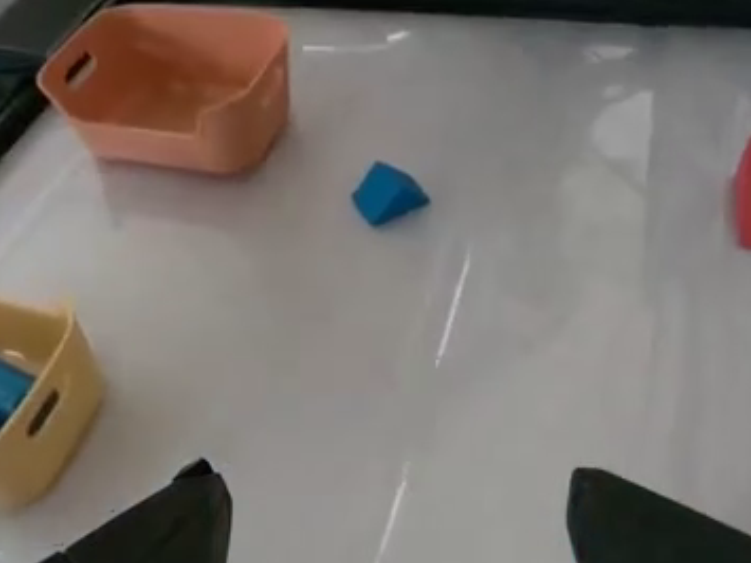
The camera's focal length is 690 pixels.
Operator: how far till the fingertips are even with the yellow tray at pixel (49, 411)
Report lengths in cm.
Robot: About 19.5 centimeters along the axis.
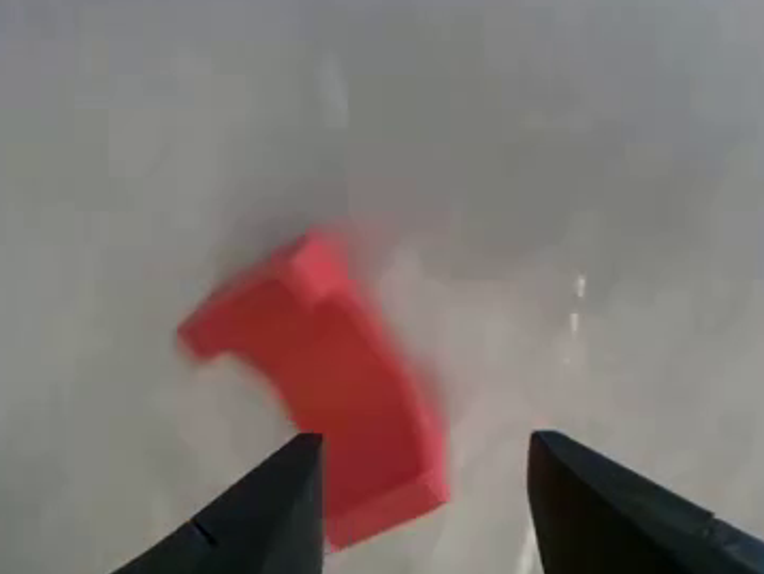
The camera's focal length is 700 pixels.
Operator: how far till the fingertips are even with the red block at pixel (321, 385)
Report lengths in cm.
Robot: About 5.4 centimeters along the axis.
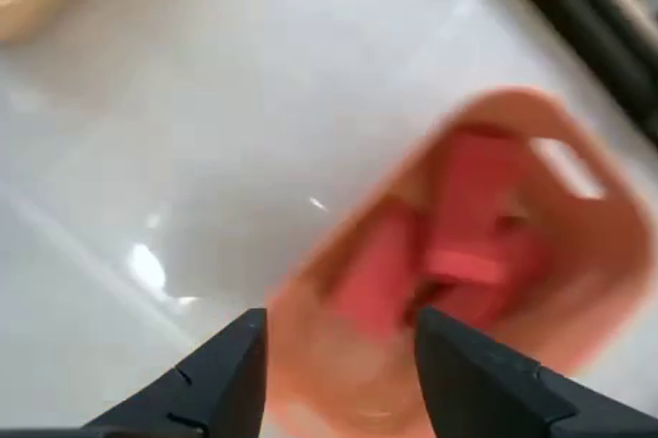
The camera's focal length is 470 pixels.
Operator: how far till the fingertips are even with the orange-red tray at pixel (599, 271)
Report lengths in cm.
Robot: About 8.7 centimeters along the axis.
